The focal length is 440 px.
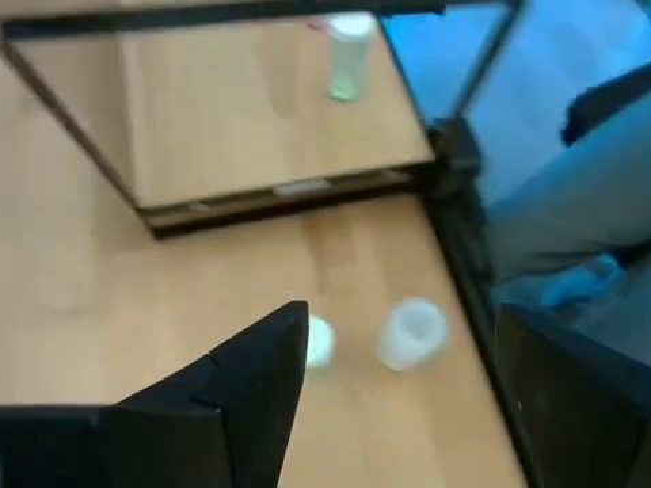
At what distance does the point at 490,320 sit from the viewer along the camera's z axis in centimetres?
30.9

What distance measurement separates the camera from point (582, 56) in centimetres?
171.0

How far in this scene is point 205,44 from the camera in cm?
34.4

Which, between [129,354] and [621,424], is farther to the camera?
[129,354]

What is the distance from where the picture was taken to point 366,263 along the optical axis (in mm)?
324

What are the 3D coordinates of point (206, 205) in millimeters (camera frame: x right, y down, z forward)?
(-76, -25, 292)

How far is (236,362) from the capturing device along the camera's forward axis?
0.240ft

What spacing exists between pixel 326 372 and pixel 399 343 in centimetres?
6.6

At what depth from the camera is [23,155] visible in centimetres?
34.3

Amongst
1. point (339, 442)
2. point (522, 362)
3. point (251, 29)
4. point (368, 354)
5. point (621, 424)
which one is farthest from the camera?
point (251, 29)

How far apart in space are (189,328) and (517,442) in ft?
0.75

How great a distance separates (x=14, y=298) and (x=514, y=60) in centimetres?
181.9

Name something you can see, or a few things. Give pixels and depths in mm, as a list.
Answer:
- white-capped bottle (320, 343): 234 mm

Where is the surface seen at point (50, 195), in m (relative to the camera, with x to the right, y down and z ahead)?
(-0.196, -0.034, 0.331)

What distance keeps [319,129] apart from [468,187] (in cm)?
11.4

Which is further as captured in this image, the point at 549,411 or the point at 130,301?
the point at 130,301

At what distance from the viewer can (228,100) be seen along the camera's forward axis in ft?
1.05

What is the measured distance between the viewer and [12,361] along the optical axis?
0.28 metres
